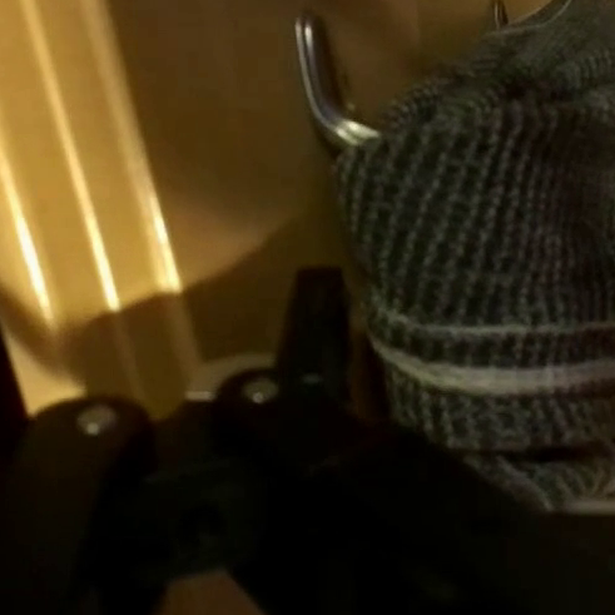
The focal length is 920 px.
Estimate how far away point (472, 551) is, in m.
0.081
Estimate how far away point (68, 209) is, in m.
0.127
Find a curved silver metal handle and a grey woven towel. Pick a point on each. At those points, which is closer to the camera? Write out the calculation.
Curved silver metal handle: at (343, 132), depth: about 17.6 cm
Grey woven towel: at (604, 182), depth: about 20.2 cm
Compare the depths: 17.6 < 20.2
Closer: curved silver metal handle
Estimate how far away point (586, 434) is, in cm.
17.6
